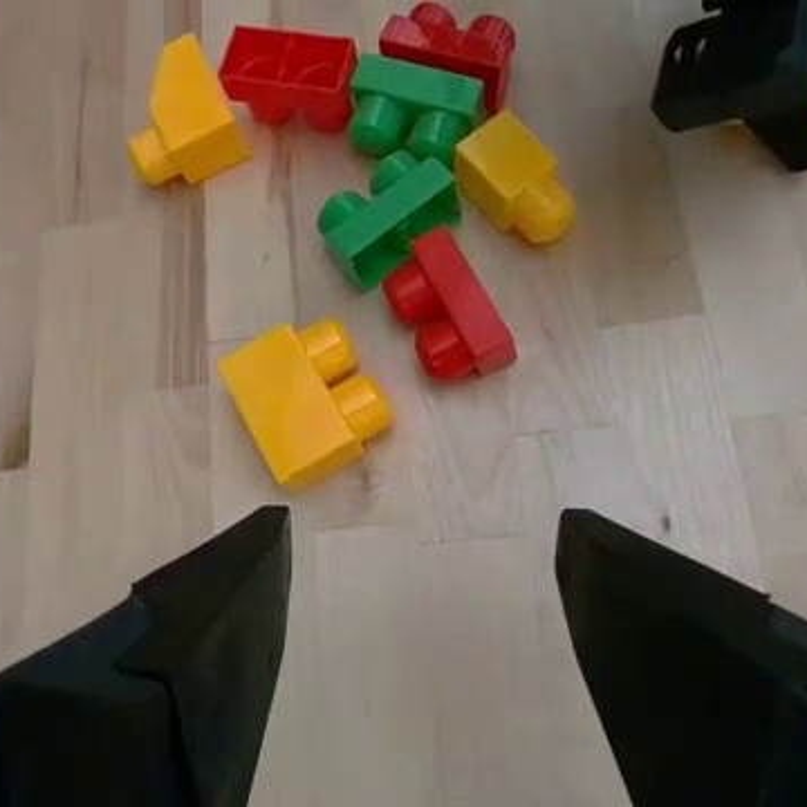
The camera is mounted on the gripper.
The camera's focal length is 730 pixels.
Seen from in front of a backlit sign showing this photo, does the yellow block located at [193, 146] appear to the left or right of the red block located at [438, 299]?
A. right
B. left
B.
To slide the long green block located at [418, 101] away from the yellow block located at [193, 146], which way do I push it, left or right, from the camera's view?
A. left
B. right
B.
